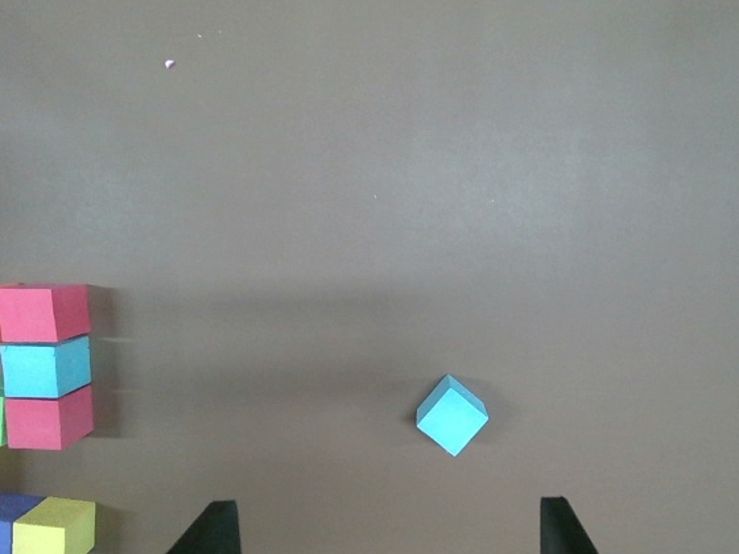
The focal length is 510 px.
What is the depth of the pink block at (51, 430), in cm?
59.2
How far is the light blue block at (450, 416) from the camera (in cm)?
58.8
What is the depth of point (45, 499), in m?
0.644
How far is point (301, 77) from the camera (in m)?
0.574
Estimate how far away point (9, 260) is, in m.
0.604
